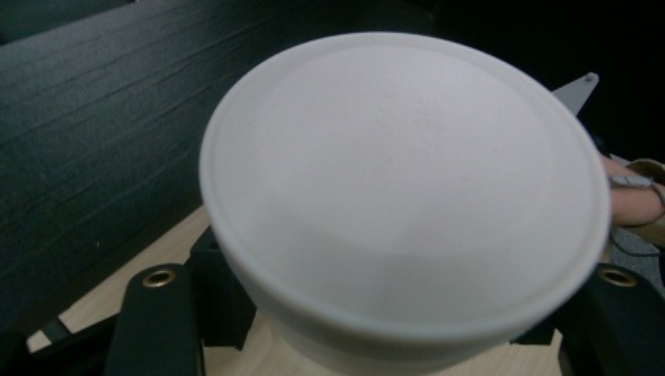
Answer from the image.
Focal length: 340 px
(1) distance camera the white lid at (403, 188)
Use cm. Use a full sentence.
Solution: From the lens, the white lid at (403, 188) is about 6.7 cm away.
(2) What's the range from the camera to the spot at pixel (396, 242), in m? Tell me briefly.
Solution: The spot at pixel (396, 242) sits 0.060 m from the camera.
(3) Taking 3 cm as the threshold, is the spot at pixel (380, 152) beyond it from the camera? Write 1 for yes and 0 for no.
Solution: 1
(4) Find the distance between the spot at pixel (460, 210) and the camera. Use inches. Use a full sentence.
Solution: The distance between the lens and the spot at pixel (460, 210) is 2.5 in.
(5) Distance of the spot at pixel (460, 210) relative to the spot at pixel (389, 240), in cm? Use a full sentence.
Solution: As the crow flies, the spot at pixel (389, 240) to the spot at pixel (460, 210) is 1.5 cm.
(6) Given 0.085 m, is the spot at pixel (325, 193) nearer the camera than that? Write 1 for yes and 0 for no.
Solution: 1
